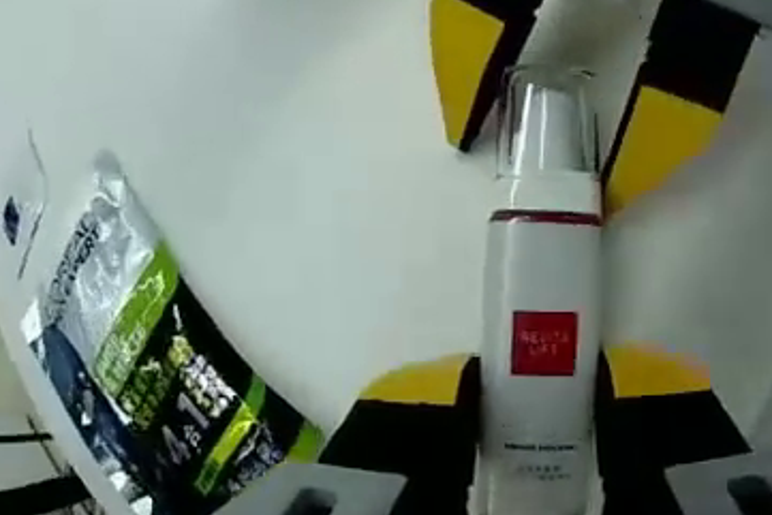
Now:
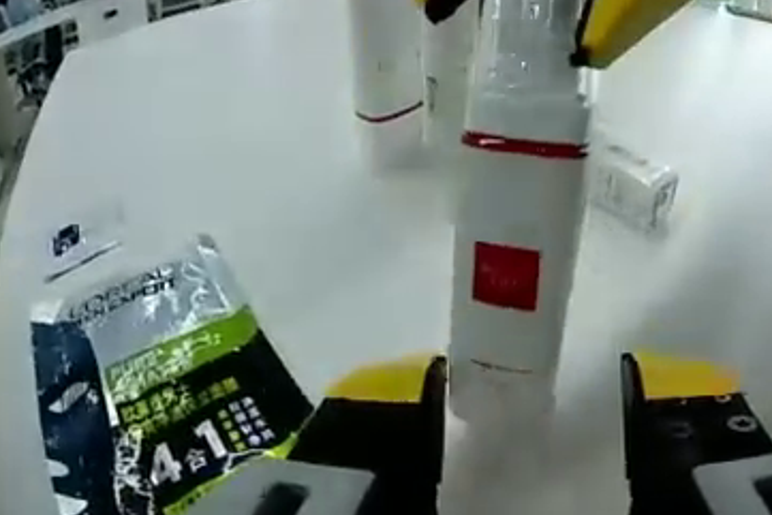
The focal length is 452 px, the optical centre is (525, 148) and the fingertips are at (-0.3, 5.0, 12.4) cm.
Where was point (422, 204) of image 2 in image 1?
out of view
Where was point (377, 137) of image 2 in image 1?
out of view
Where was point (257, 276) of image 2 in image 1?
[162, 190]
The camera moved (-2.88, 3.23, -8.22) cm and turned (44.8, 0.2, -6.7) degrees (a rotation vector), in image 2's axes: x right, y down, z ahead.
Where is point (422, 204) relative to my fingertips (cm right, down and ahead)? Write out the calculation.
Match in image 1: out of view, so can't triangulate
Estimated depth ≈ 23.1 cm
Right of the camera = (x - centre x) × depth / focal length = (422 - 525) × 23.1 / 452 = -5.3 cm
Down from the camera = (y - centre y) × depth / focal length = (204 - 148) × 23.1 / 452 = 2.9 cm
Offset = (right, down, depth) - fingertips = (-5.3, 2.9, 23.1) - (-0.3, 5.0, 12.4) = (-5.0, -2.1, 10.7) cm
If I closed now, would that point be between the fingertips? no
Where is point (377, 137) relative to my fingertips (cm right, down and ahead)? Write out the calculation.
Match in image 1: out of view, so can't triangulate
Estimated depth ≈ 25.2 cm
Right of the camera ≈ -8.6 cm
Down from the camera ≈ -0.6 cm
Offset = (right, down, depth) - fingertips = (-8.6, -0.6, 25.2) - (-0.3, 5.0, 12.4) = (-8.3, -5.6, 12.8) cm
If I closed now, would that point be between the fingertips? no
